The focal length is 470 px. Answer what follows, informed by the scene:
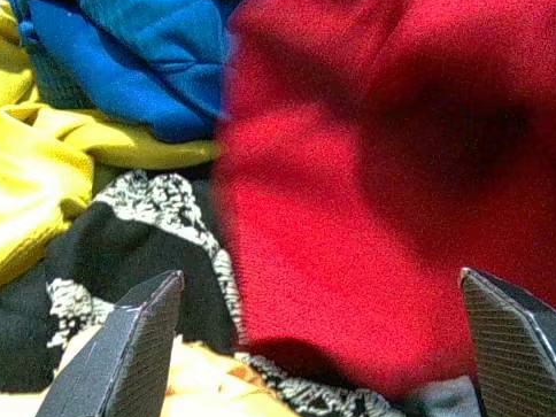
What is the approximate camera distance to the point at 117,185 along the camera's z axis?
7.89 inches

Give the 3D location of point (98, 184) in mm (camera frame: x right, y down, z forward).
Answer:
(-79, -11, 205)

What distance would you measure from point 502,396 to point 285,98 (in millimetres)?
139

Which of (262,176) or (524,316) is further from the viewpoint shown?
(262,176)

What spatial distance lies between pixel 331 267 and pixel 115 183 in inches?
3.90

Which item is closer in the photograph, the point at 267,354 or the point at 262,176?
the point at 267,354

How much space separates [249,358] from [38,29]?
0.170 meters

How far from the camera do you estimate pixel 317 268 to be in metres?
0.181

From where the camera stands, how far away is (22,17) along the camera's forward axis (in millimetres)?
222

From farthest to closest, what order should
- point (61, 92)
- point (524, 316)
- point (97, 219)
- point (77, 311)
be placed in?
point (61, 92) > point (97, 219) > point (77, 311) > point (524, 316)

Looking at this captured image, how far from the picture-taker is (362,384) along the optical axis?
0.168 meters

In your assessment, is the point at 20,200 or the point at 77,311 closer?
the point at 77,311

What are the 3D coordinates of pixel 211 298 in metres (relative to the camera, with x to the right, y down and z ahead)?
(-0.026, 0.035, 0.183)

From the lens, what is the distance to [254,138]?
0.195 metres

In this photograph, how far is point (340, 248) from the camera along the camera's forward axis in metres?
0.183

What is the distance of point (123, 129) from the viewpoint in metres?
0.201

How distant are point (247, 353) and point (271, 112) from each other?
9.7 centimetres

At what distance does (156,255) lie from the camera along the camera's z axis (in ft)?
0.614

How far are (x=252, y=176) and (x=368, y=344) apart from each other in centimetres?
8.0

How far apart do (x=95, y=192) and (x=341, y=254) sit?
0.358 ft

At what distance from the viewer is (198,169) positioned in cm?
21.8

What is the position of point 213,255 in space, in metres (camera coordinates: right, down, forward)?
(-0.026, 0.019, 0.191)

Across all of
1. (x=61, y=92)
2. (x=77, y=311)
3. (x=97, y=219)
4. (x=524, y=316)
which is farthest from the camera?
(x=61, y=92)
